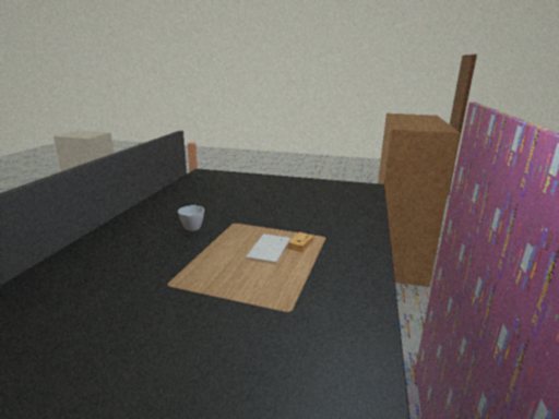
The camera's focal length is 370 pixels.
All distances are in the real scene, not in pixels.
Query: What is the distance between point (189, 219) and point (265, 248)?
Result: Approx. 8.6 inches.
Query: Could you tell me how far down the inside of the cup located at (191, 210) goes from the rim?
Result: Approx. 1.7 inches.
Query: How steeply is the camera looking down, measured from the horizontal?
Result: Approx. 22 degrees.
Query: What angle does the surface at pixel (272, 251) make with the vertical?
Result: Approx. 90 degrees.
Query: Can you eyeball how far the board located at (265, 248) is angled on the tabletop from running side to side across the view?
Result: Approx. 74 degrees.
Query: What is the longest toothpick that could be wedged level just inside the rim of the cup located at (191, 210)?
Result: Approx. 2.5 inches.
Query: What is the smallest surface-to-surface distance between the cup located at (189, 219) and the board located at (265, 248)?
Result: Approx. 6.5 inches.
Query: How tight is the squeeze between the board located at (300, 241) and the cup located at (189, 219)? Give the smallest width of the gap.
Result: Approx. 9.5 inches.
